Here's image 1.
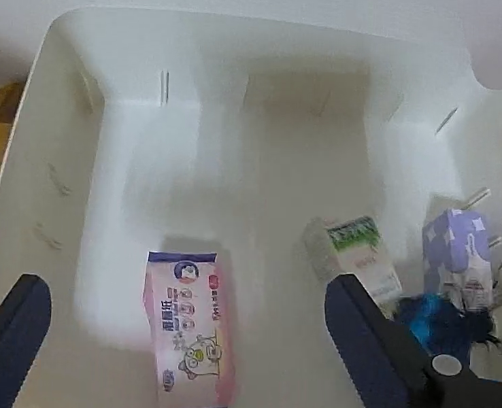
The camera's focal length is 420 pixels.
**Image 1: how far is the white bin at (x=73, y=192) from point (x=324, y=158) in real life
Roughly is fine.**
189 millimeters

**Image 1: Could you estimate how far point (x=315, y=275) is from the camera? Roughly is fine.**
281 millimeters

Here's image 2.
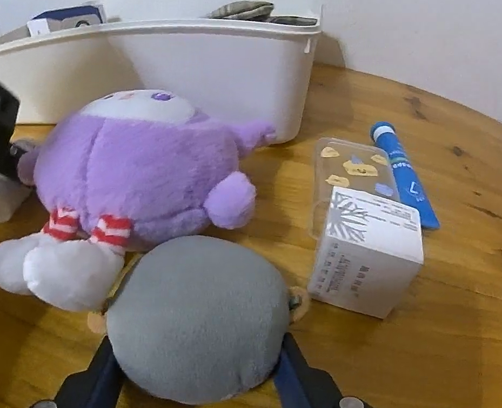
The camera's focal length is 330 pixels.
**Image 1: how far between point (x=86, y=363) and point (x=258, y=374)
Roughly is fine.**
106 millimeters

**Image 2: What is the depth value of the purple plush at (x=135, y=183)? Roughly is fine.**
116 millimeters

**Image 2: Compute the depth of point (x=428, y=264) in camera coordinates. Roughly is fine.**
161 millimeters

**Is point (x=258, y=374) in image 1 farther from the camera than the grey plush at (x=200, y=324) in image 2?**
yes

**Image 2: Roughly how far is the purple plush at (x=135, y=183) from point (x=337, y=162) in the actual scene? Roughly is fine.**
105 millimeters

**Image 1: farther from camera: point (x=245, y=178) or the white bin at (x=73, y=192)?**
point (x=245, y=178)

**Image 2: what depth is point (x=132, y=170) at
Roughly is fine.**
116 millimeters

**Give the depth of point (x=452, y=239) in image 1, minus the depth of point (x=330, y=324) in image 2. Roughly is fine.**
146 millimeters

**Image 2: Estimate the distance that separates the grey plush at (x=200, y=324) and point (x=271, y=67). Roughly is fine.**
154 millimeters

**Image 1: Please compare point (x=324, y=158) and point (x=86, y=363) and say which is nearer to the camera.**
point (x=86, y=363)

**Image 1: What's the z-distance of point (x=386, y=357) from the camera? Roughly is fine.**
84 millimeters

